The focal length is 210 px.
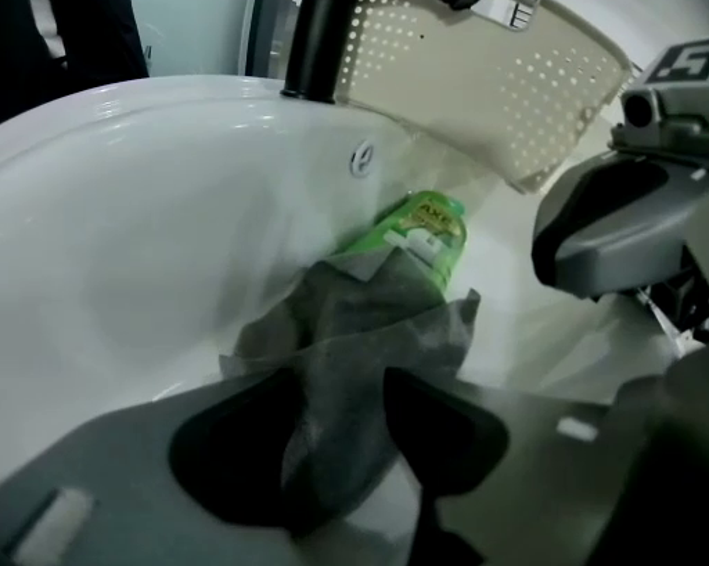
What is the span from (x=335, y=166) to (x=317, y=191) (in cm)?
2.1

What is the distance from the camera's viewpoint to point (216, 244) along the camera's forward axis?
81 millimetres

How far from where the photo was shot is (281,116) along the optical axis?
3.12 inches

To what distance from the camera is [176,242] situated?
6.4cm

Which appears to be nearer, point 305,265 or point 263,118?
point 263,118

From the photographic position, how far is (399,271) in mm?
133

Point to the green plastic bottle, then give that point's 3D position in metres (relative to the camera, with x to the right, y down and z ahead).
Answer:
(425, 233), at (0.068, -0.046, 0.190)

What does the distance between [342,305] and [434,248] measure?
0.11m

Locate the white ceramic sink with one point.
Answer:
(94, 259)

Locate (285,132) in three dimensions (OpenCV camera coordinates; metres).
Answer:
(-0.032, -0.072, 0.081)

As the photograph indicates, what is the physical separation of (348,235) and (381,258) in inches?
2.15

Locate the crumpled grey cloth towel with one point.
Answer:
(357, 357)

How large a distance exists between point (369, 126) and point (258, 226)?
0.11 meters

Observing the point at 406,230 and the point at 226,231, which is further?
the point at 406,230

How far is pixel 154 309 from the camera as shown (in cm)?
6.4

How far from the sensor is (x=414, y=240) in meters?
0.18

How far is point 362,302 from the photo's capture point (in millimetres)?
122

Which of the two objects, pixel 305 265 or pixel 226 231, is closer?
pixel 226 231

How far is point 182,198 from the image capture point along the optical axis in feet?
0.19

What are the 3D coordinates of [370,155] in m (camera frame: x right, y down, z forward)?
(0.014, -0.099, 0.146)
